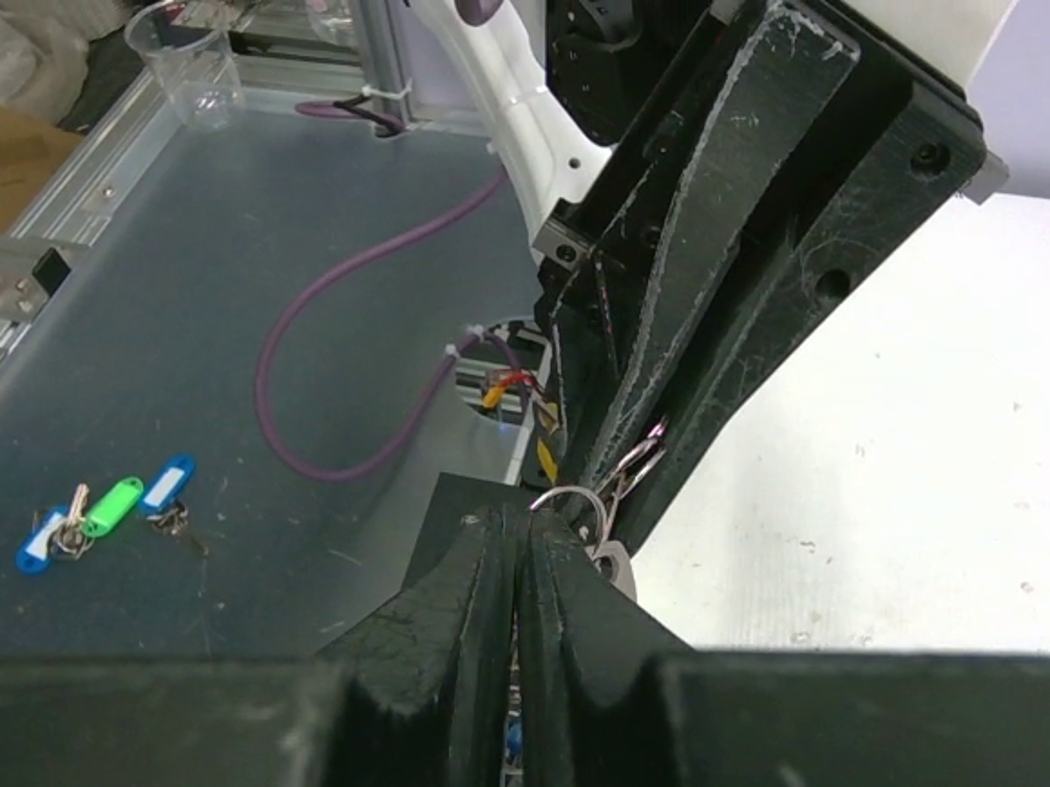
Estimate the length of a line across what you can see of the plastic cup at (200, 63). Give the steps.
Real size ≈ 7.8 cm
Edge pixels: (150, 71), (235, 58)
Apparent size = sqrt((235 - 150)^2 + (71 - 58)^2) = 86 px
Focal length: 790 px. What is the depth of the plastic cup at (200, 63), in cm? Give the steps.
Distance from the camera = focal length * real size / apparent size = 790 * 7.8 / 86 = 71.7 cm
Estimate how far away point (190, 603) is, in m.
0.49
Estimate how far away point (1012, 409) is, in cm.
54.3
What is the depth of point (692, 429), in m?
0.17
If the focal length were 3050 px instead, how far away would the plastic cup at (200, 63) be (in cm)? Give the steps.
Distance from the camera = focal length * real size / apparent size = 3050 * 7.8 / 86 = 276.6 cm
